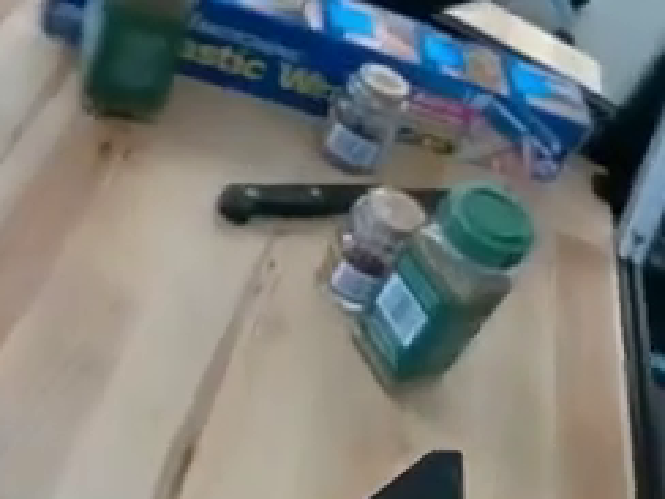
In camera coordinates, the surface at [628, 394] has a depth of 0.515m.
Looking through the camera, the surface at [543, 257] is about 0.579m away.
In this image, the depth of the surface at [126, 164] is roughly 0.489m.
